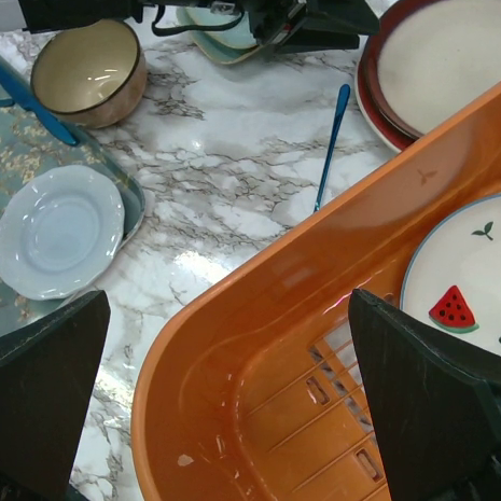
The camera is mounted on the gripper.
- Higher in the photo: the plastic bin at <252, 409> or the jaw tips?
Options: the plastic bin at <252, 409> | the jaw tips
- the jaw tips
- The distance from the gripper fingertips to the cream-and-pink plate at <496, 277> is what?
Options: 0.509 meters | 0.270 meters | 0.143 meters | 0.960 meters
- 0.270 meters
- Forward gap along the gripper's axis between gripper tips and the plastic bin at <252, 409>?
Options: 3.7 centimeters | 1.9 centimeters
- 3.7 centimeters
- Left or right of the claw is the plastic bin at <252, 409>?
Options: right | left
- right
